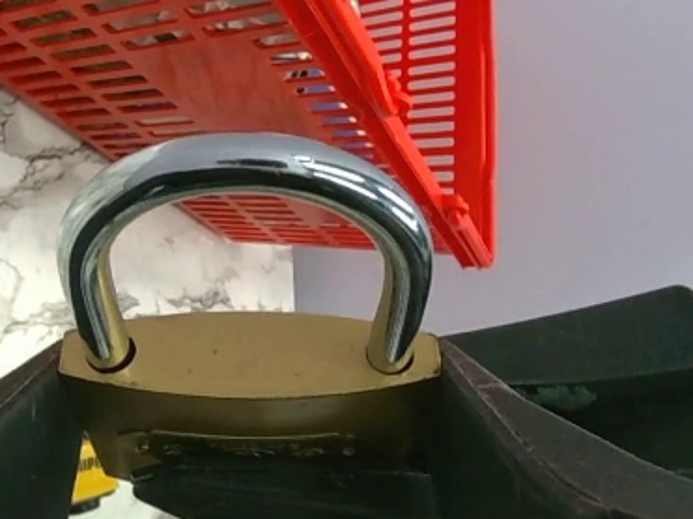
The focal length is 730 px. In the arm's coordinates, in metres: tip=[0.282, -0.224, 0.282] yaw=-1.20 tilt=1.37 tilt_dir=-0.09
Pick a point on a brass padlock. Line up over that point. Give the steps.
Brass padlock: at (174, 387)
Where the gripper would land: (253, 358)
Offset right in the image: about -0.026 m
Offset up in the image: about -0.007 m
Image right, in the arm's axes = (cos(yaw), sin(yaw)) = (cos(-1.20), sin(-1.20)) = (0.362, -0.932)
Image up, in the arm's axes = (-sin(yaw), cos(yaw)) = (0.932, 0.362)
Move = offset right * image right + offset up * image up = -0.026 * (0.362, -0.932) + (-0.007) * (0.932, 0.362) = (-0.016, 0.022) m
Goal = tip + move = (0.282, -0.224) + (-0.016, 0.022) = (0.266, -0.202) m
Distance to move = sqrt((-0.016)^2 + 0.022^2) = 0.027 m
Lined up already (within 0.02 m)? 0.027 >= 0.02, so no
